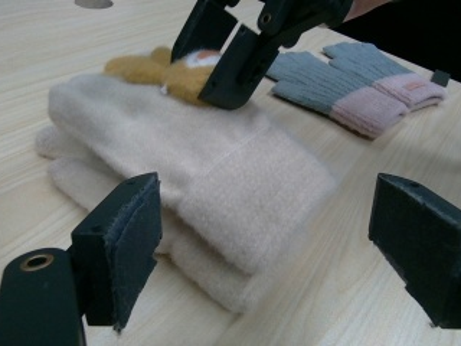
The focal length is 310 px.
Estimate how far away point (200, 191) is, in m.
0.14
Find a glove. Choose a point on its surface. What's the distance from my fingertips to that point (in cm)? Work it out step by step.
Where the fingertips would meet: pixel (267, 190), depth: about 11.2 cm
Glove: pixel (359, 59), depth: about 39.5 cm
Forward = object depth - fingertip depth = 39.5 - 11.2 = 28.3 cm
Right of the fingertips: about 14.4 cm
Down from the fingertips: about -15.0 cm
Total distance = sqrt(forward^2 + right^2 + down^2) = sqrt(28.3^2 + 14.4^2 + (-15.0)^2) = 35.1 cm
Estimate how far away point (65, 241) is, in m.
0.18
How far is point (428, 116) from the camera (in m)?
0.34
